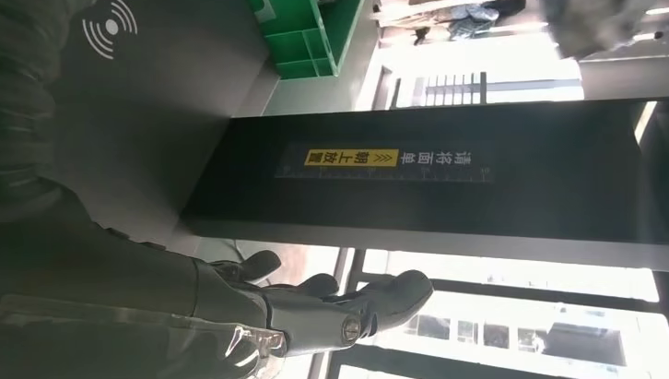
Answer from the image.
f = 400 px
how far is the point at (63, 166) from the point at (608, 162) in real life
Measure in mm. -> 413 millimetres.
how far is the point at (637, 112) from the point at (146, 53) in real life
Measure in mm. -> 430 millimetres.
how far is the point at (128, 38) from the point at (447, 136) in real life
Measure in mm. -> 301 millimetres.
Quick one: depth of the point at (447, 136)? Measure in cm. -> 36.7 centimetres.
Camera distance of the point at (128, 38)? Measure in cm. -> 34.5 centimetres.
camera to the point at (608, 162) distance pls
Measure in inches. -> 12.0 inches.
